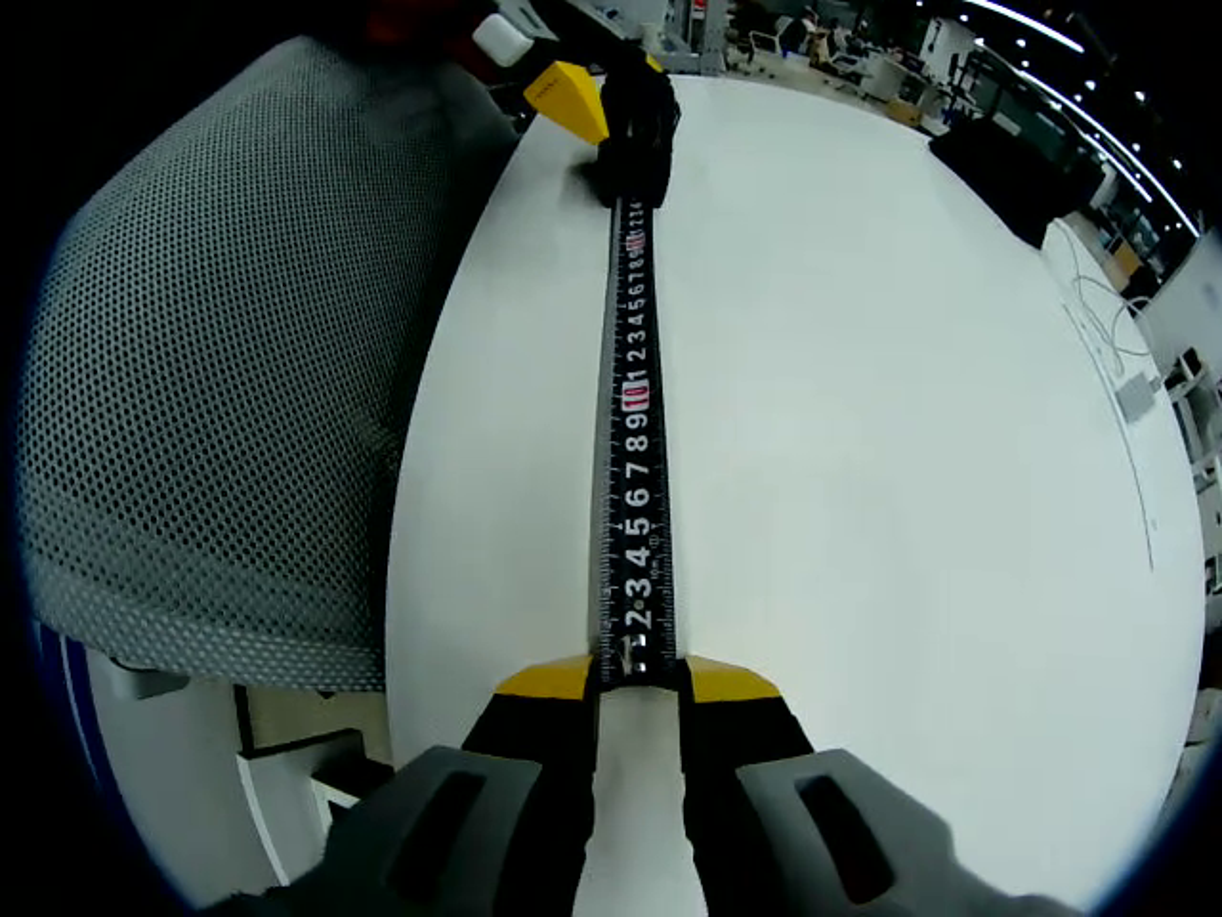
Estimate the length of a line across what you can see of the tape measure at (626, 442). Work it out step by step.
Actual span ≈ 2.5 cm
Edges: (599, 444), (666, 441)
Apparent span = sqrt((666 - 599)^2 + (444 - 441)^2) = 67 px
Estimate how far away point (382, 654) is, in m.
0.130
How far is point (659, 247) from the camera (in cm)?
19.8
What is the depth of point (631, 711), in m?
0.119
